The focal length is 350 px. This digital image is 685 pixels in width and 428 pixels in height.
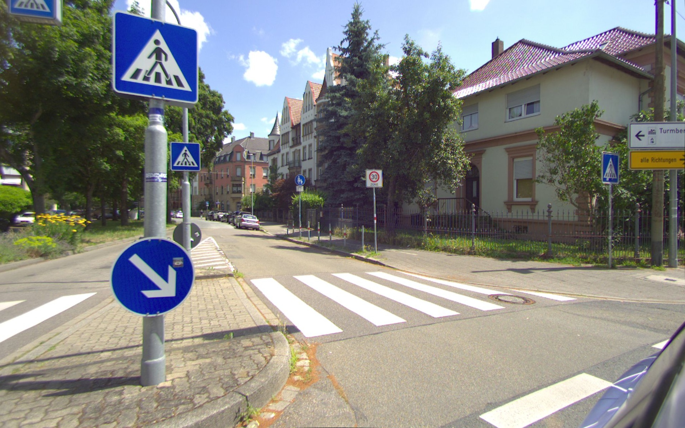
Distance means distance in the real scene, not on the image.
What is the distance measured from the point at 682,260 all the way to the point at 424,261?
282 inches

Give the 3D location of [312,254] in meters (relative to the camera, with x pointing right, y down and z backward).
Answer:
(-0.93, 1.56, -12.97)

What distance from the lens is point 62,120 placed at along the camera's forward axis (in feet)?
47.9

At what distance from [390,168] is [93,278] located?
10769 millimetres

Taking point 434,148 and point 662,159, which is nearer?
point 662,159

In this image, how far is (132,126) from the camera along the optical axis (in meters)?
21.2

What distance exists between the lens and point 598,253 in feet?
34.3

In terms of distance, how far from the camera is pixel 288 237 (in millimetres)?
20644

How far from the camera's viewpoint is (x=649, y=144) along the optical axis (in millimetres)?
9514

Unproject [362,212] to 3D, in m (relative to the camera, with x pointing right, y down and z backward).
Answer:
(1.55, 0.14, -22.52)

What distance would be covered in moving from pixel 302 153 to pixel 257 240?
3296cm

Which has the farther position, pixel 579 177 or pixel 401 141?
pixel 401 141

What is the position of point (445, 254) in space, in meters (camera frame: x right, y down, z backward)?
(3.60, 1.42, -11.87)

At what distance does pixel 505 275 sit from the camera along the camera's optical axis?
8.77 metres

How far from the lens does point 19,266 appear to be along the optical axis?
10.3 m

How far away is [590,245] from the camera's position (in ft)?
39.0

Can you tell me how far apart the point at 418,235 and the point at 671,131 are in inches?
362

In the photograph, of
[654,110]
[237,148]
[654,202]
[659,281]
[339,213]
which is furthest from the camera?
[237,148]

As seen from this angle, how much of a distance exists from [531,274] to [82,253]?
14872mm

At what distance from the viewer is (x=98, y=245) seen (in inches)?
606

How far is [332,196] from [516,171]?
36.2 feet

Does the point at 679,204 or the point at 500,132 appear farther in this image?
the point at 500,132

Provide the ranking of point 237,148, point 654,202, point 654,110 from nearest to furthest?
point 654,202 → point 654,110 → point 237,148
